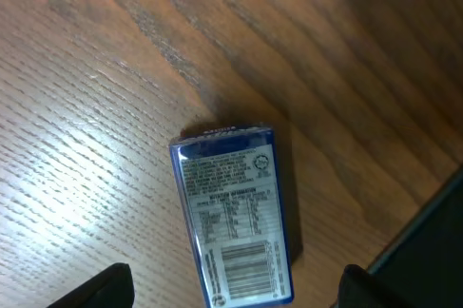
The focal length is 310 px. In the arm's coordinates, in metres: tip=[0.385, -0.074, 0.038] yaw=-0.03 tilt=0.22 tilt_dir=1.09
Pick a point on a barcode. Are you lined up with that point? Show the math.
Barcode: at (244, 257)
Where the gripper would land: (224, 241)
Offset right in the image ≈ 0.007 m
Offset up in the image ≈ -0.008 m
Image right, in the arm's axes = (cos(yaw), sin(yaw)) = (cos(-0.03), sin(-0.03)) = (1.000, -0.030)
Image up, in the arm's axes = (-sin(yaw), cos(yaw)) = (0.030, 1.000)
Move = offset right · image right + offset up · image up = 0.007 · (1.000, -0.030) + (-0.008) · (0.030, 1.000) = (0.007, -0.008) m
Goal = tip + move = (0.385, -0.074) + (0.007, -0.008) = (0.392, -0.082) m
Length of the move = √(0.007² + (-0.008)²) = 0.011 m
Lined up (within 0.02 m)? 0.011 < 0.02, so yes
